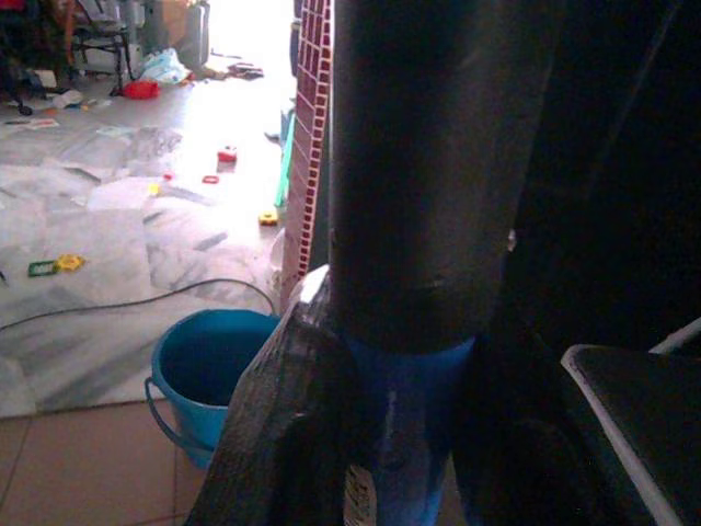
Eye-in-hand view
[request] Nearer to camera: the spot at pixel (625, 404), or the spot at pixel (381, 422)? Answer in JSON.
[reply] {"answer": "spot at pixel (381, 422)"}
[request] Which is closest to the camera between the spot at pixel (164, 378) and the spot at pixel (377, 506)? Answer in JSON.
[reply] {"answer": "spot at pixel (377, 506)"}
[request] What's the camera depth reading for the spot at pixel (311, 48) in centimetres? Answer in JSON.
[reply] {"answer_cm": 81.0}
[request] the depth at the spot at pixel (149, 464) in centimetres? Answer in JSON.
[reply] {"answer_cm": 89.2}
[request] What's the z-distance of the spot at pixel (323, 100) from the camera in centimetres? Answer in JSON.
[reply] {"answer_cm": 77.9}
